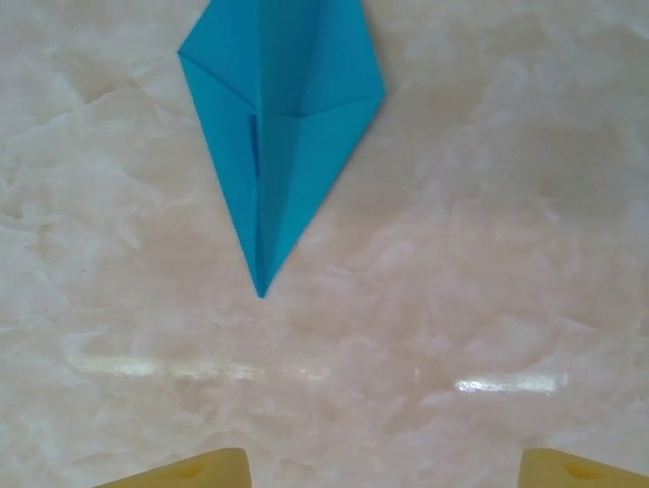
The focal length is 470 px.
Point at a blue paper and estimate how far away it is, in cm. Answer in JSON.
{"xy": [283, 72], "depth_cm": 25.6}
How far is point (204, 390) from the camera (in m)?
0.251
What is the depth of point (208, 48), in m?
0.262
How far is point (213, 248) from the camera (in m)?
0.259
